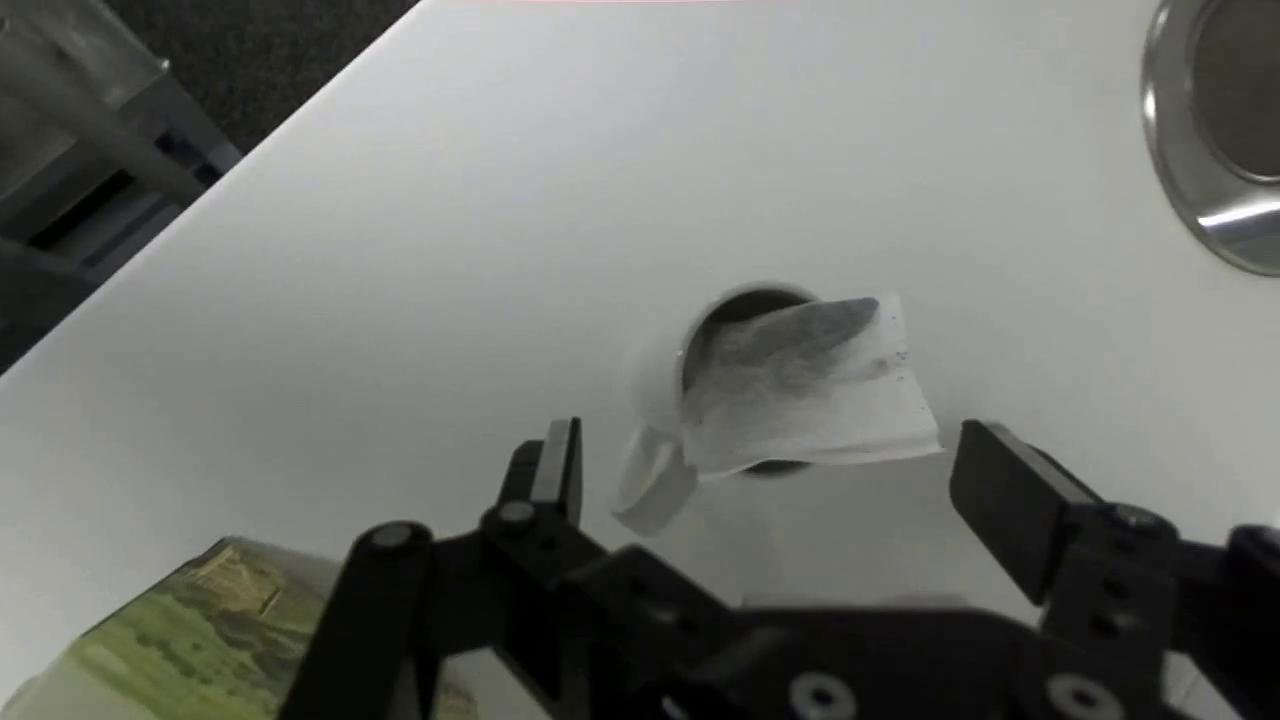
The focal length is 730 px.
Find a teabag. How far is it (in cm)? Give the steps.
Location: (806, 396)
Endpoints: (683, 401), (913, 374)
Span in pixels = √((913 - 683)² + (401 - 374)²) = 232 px
Actual span ≈ 7.4 cm
Distance from the camera = focal length · actual span / span in pixels = 730 · 7.4 / 232 = 23.3 cm
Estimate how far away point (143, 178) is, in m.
0.820
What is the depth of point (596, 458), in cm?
33.9
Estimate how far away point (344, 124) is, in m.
0.313
